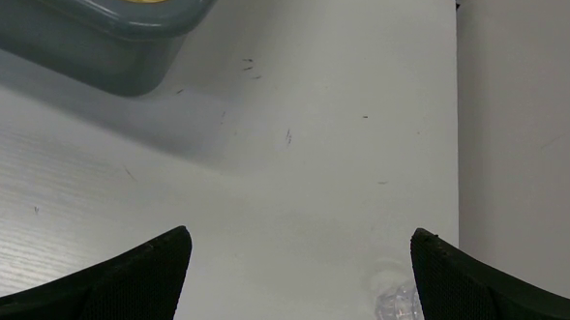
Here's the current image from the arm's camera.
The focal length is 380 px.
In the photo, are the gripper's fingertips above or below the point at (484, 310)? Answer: Above
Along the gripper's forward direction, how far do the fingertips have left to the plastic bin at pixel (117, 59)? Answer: 17.0 cm
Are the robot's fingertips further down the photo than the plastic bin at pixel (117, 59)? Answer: Yes
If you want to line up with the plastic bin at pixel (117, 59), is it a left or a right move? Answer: Left
